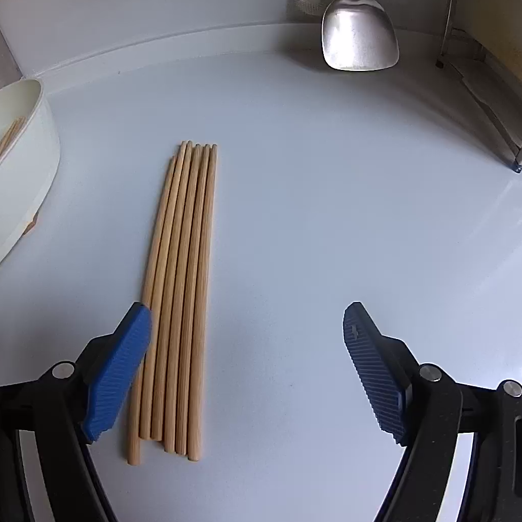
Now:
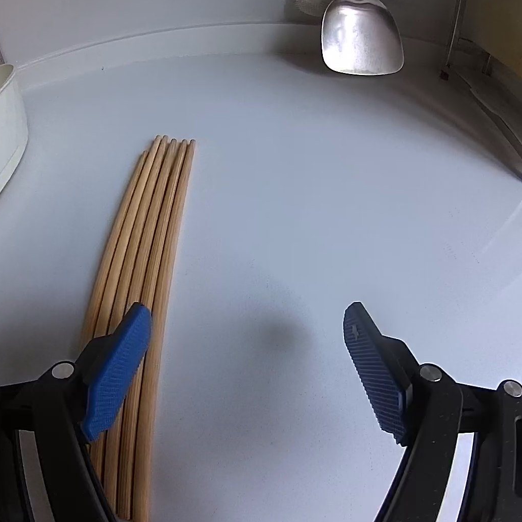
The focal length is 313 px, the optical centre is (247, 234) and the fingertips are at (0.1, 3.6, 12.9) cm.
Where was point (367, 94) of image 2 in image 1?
[367, 89]
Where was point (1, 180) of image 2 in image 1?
[44, 188]
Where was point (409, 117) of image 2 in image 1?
[404, 111]
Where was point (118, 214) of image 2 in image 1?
[157, 215]
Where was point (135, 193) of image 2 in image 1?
[170, 196]
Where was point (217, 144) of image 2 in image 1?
[235, 146]
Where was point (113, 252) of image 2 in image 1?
[157, 251]
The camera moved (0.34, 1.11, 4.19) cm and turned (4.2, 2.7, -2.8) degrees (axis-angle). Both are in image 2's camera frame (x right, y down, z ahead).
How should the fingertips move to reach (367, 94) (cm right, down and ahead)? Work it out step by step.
Match in image 1: (367, 89)
Lens distortion: large, but it mostly cancels out here
Corrected for the turn = (367, 89) rotated by (-4.2, -2.7, 2.8) degrees = (353, 123)
Shift in y = 123 - 94 = 29 px
Pixels from centre = 123 - 234 = -111 px
Depth = (focal length · move down - pixels from centre · move ahead) / shift = (313 · 1.11 - (-111) · 4.19) / 29 = (347.43 - (-465.09)) / 29 = 812.52 / 29 = 28.0 cm
Right of the camera ≈ 12.3 cm
Down from the camera ≈ -14.4 cm
Offset = (right, down, depth) - fingertips = (12.3, -14.4, 28.0) - (0.1, 3.6, 12.9) = (12.2, -18.0, 15.1) cm
Would the fingertips close on that exact spot? no
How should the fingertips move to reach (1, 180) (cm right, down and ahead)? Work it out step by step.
Match in image 1: (44, 188)
Lens distortion: too large to triangulate
Depth ≈ 19.5 cm
Right of the camera ≈ -20.3 cm
Down from the camera ≈ -4.5 cm
Offset = (right, down, depth) - fingertips = (-20.3, -4.5, 19.5) - (0.1, 3.6, 12.9) = (-20.4, -8.1, 6.6) cm
Would the fingertips close on that exact spot? no
